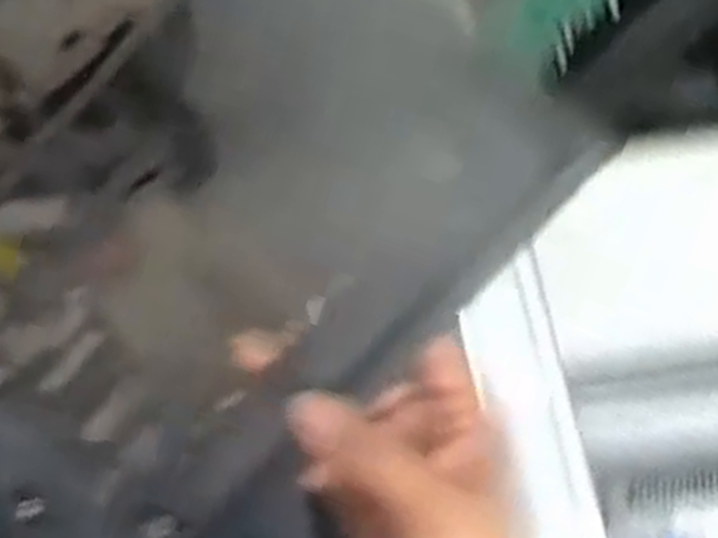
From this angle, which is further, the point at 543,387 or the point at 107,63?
the point at 543,387

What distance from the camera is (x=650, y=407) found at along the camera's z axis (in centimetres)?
63.3

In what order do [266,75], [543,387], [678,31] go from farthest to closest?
[678,31], [543,387], [266,75]

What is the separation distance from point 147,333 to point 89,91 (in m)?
0.103

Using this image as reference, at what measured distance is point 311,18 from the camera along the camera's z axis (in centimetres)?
42.0

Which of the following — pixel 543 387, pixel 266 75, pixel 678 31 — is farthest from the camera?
pixel 678 31

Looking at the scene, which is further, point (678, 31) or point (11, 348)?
point (678, 31)

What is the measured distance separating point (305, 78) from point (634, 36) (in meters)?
0.854

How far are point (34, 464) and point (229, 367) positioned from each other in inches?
3.60

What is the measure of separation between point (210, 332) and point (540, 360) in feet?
0.581

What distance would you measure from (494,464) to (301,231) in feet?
0.362

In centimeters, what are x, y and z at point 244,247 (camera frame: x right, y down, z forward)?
(-4.7, -0.9, 43.0)

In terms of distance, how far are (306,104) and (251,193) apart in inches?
1.63

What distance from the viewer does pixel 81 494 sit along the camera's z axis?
1.422 ft

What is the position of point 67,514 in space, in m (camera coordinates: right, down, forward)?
(-0.119, 0.100, 0.435)

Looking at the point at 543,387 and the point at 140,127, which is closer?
the point at 140,127

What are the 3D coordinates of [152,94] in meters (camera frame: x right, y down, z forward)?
(-0.084, -0.071, 0.429)

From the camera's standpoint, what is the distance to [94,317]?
431 mm

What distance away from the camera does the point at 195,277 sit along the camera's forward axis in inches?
16.96

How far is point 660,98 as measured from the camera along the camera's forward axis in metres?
1.240

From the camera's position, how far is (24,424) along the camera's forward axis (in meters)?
0.434

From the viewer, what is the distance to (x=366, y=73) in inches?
16.54

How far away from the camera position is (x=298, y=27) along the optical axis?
0.421 m
